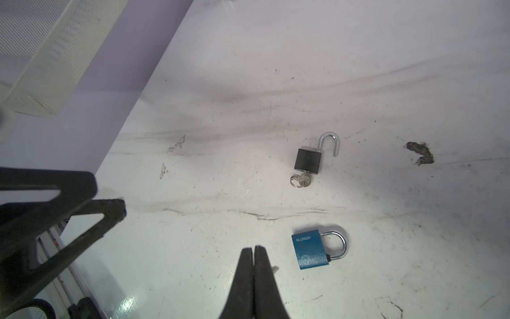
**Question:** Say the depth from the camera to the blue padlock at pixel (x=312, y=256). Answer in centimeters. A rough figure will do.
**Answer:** Roughly 22 centimeters.

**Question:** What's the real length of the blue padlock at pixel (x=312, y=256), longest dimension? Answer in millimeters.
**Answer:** Roughly 62 millimeters.

